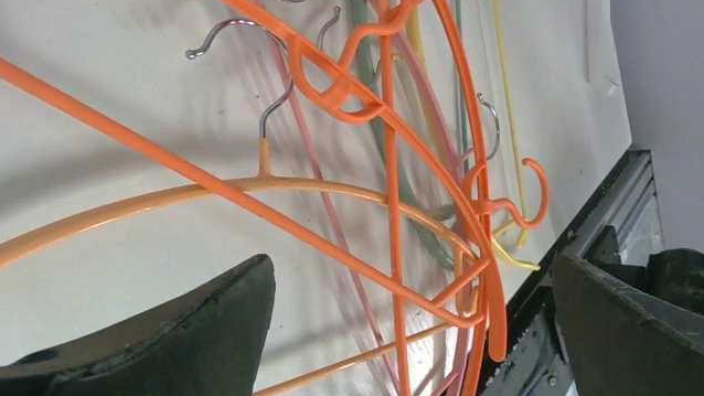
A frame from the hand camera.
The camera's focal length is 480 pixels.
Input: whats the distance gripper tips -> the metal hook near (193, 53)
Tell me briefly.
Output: approx 0.157 m
